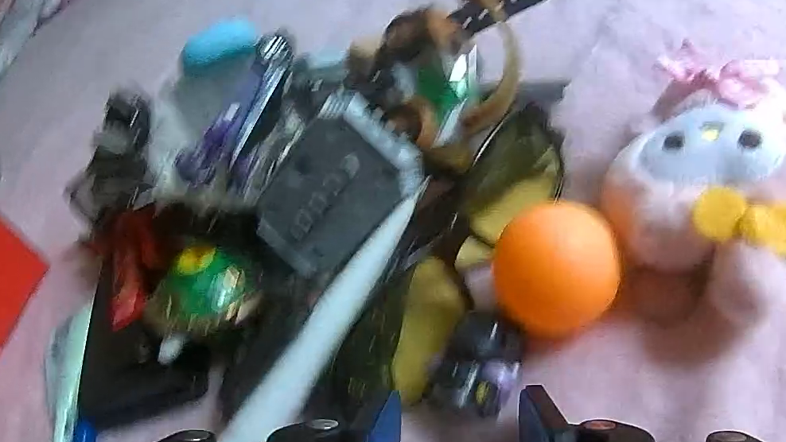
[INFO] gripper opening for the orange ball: 41 millimetres
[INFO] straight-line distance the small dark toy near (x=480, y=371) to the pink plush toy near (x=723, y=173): 94 millimetres
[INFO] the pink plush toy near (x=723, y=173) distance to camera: 162 millimetres
